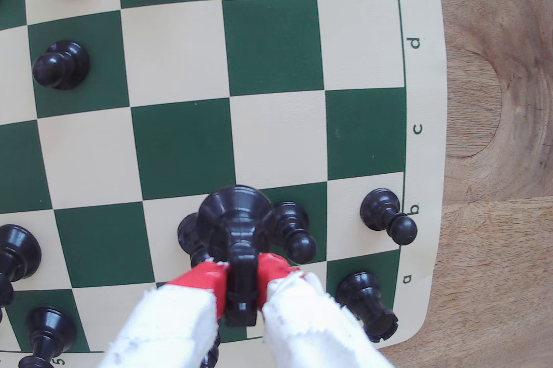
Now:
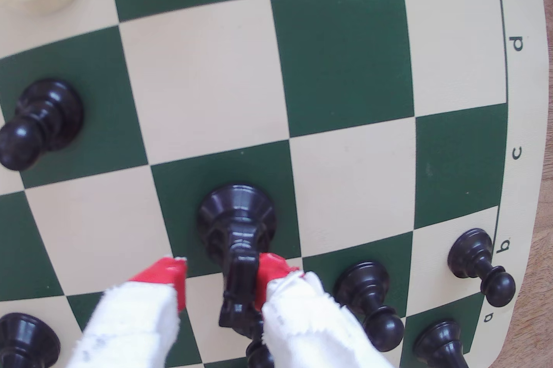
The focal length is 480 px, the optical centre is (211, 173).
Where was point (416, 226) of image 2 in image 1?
[330, 177]
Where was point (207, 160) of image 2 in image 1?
[170, 108]
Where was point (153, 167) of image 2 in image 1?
[132, 108]
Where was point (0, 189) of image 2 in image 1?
[18, 118]
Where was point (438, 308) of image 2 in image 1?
[357, 258]
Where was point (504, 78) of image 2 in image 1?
[402, 68]
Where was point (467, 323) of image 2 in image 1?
[386, 278]
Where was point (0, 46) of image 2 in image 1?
[36, 15]
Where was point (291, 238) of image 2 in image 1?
[229, 174]
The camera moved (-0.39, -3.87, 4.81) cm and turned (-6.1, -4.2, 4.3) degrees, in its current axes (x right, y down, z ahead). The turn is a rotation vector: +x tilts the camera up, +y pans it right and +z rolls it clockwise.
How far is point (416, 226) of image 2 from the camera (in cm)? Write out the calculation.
Same point in image 1: (330, 177)
Lens distortion: too large to triangulate
Depth by eye ~ 13.7 cm
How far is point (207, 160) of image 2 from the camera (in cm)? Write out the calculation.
Same point in image 1: (170, 108)
Lens distortion: small
Without the rotation = (170, 108) rotated by (6.1, 4.2, -4.3) degrees = (198, 57)
Shift in y = 57 - 160 = -103 px
Pixels from centre = 57 - 173 = -116 px
Depth = (focal length * move down - pixels from centre * move ahead) / shift = (480 * (-3.87) - (-116) * 4.81) / (-103) = (-1857.6 - (-557.96)) / (-103) = -1299.64 / (-103) = 12.6 cm
